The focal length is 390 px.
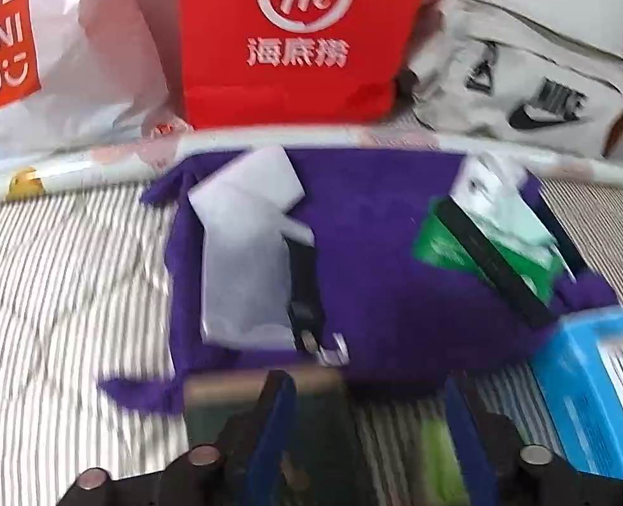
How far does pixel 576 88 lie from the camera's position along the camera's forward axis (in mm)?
374

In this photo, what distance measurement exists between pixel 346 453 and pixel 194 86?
1.163 ft

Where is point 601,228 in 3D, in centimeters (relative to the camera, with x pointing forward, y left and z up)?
(38.5, -35.2, 3.7)

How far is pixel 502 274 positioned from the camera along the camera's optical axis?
0.939 feet

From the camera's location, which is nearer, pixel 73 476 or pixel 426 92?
pixel 73 476

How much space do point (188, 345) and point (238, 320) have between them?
0.039m

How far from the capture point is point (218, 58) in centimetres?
34.0

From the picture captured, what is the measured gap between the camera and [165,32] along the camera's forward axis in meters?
0.335

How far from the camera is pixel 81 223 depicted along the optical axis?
30.8cm

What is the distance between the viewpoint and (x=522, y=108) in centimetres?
38.3

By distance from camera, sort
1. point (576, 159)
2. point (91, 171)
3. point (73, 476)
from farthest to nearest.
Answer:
point (576, 159)
point (91, 171)
point (73, 476)

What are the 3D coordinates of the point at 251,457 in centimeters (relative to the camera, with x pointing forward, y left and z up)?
(7.8, 1.5, -4.5)

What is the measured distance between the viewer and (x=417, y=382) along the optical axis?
0.220m

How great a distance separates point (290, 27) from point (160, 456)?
1.173 ft

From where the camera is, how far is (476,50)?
14.40 inches

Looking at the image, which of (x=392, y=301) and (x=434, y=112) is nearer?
(x=392, y=301)

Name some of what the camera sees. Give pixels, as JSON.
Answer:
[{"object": "striped bed", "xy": [26, 317]}]

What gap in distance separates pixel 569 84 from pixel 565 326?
0.336 m
